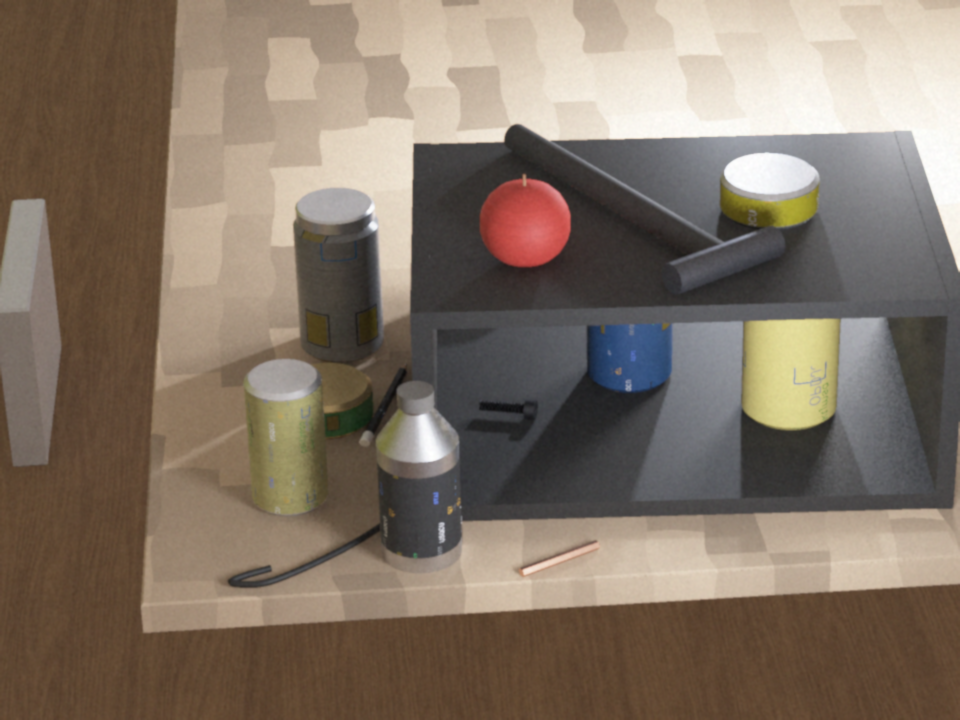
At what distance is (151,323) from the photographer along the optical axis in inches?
180.30

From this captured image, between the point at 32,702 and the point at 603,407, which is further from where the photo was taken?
the point at 32,702

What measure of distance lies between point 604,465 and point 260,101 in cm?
87.3

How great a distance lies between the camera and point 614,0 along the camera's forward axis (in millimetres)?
3365

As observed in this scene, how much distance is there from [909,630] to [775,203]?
1.53m

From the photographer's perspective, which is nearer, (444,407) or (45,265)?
(444,407)

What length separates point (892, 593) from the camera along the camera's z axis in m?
3.87

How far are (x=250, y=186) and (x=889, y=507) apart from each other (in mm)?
871

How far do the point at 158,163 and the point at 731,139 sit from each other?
2662mm

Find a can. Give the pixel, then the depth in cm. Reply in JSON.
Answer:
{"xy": [286, 437], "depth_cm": 236.6}

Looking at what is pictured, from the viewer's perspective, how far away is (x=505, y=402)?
2.51 metres

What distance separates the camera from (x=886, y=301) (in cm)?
229.4

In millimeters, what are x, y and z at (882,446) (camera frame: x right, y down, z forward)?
(351, 75, 2455)

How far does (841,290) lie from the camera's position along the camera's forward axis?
2.31 m

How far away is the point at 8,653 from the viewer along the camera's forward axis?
3800 mm

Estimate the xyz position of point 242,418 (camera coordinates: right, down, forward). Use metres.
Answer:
(-0.215, 0.053, 2.552)

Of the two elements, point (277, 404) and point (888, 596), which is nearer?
point (277, 404)

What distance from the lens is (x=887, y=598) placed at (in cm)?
386.3
